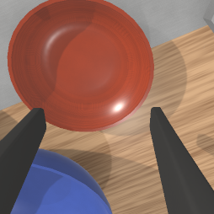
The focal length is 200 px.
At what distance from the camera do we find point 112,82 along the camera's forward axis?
0.19m

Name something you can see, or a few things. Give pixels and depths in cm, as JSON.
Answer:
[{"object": "bowl", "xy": [81, 62], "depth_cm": 18.4}]

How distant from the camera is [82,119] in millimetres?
202

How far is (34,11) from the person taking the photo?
0.474ft

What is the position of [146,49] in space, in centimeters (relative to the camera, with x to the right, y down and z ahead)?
(3.2, -4.8, 15.7)

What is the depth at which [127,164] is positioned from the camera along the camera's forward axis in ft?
0.83

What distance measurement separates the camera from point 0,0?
6.39 inches

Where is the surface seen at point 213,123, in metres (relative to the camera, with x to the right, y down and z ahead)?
(0.119, 0.016, 0.219)

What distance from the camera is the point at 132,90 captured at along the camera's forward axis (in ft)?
0.61

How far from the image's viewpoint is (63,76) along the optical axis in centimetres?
19.2

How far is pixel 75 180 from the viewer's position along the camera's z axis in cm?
18.1
